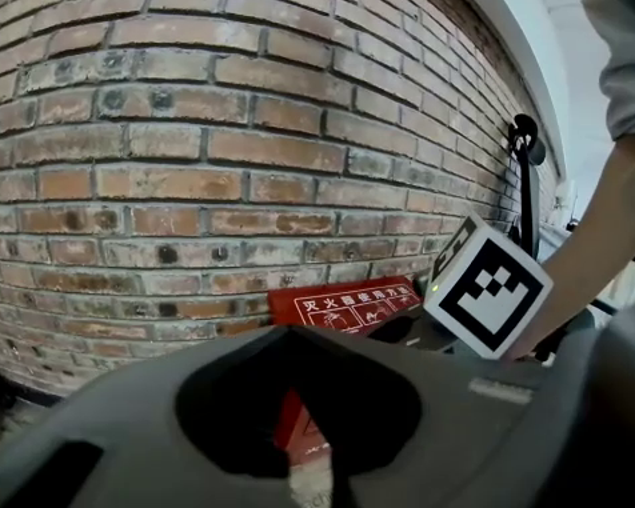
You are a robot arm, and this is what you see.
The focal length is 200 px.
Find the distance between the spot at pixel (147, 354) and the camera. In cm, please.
32.9 cm.
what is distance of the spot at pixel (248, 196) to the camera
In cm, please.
29.7 cm.
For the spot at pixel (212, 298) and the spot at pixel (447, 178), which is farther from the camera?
The spot at pixel (447, 178).
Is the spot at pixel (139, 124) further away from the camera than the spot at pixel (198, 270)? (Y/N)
N.
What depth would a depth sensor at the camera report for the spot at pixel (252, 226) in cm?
32.1 cm.
